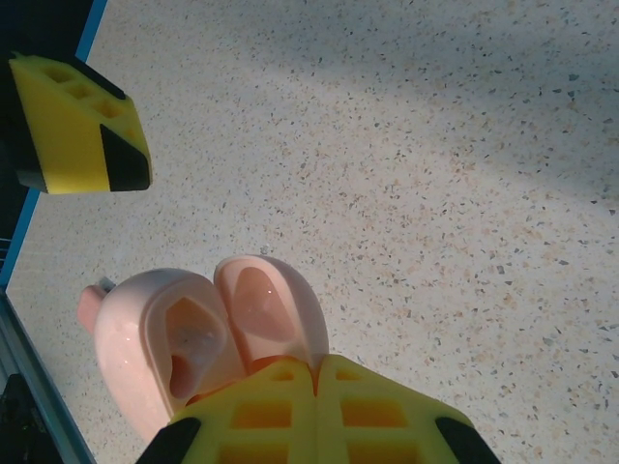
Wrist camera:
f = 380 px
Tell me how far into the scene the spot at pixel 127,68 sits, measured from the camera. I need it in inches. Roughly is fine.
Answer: Depth: 19 in.
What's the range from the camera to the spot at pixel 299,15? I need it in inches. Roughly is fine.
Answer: Depth: 12 in.
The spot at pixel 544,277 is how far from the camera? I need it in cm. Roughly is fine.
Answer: 19 cm from the camera.
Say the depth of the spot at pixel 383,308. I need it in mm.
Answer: It's about 233 mm away.
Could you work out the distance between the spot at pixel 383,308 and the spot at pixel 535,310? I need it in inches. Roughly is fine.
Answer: Roughly 3 in.
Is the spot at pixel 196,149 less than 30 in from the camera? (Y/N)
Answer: Y
